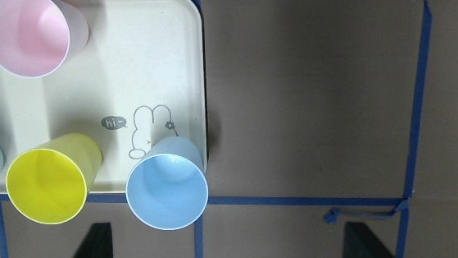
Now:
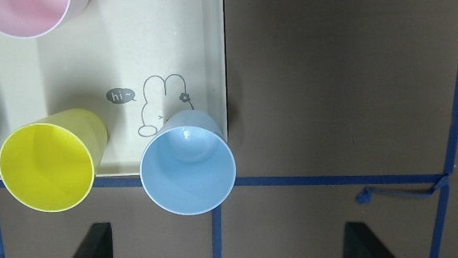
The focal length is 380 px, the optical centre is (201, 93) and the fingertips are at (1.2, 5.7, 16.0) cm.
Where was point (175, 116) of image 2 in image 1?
[161, 141]
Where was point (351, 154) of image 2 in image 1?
[319, 177]
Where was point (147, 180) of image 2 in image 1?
[132, 198]
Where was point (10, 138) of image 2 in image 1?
[16, 160]
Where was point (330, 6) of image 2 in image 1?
[297, 48]
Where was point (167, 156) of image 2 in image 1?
[152, 177]
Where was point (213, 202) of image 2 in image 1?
[189, 219]
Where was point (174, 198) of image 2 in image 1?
[155, 214]
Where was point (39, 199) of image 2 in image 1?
[40, 212]
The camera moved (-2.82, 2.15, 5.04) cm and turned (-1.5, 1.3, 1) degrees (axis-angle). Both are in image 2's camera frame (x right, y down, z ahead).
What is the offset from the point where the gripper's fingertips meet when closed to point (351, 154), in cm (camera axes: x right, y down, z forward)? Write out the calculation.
In image 1: (319, 177)
Lens distortion: small
Corrected for the turn = (319, 177) rotated by (1.5, -1.3, -1) degrees = (310, 164)
Parallax in x = 310 - 351 = -41 px
Pixels from centre = 310 - 201 = 109 px
Depth = (focal length * move right - pixels from centre * move ahead) / parallax = (380 * (-2.82) - 109 * 5.04) / (-41) = (-1071.6 - 549.36) / (-41) = -1620.96 / (-41) = 39.5 cm
Right of the camera = (x - centre x) * depth / focal length = (351 - 201) * 39.5 / 380 = 15.6 cm
Down from the camera = (y - centre y) * depth / focal length = (154 - 93) * 39.5 / 380 = 6.3 cm
Offset = (right, down, depth) - fingertips = (15.6, 6.3, 39.5) - (1.2, 5.7, 16.0) = (14.4, 0.6, 23.5) cm
Between the fingers? no
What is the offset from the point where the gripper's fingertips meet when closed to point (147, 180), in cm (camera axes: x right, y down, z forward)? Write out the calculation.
In image 1: (132, 198)
Lens distortion: small
Corrected for the turn = (132, 198) rotated by (1.5, -1.3, -1) degrees = (125, 189)
Parallax in x = 125 - 147 = -22 px
Pixels from centre = 125 - 201 = -76 px
Depth = (focal length * move right - pixels from centre * move ahead) / parallax = (380 * (-2.82) - (-76) * 5.04) / (-22) = (-1071.6 - (-383.04)) / (-22) = -688.56 / (-22) = 31.3 cm
Right of the camera = (x - centre x) * depth / focal length = (147 - 201) * 31.3 / 380 = -4.4 cm
Down from the camera = (y - centre y) * depth / focal length = (180 - 93) * 31.3 / 380 = 7.2 cm
Offset = (right, down, depth) - fingertips = (-4.4, 7.2, 31.3) - (1.2, 5.7, 16.0) = (-5.6, 1.5, 15.3) cm
Between the fingers? no
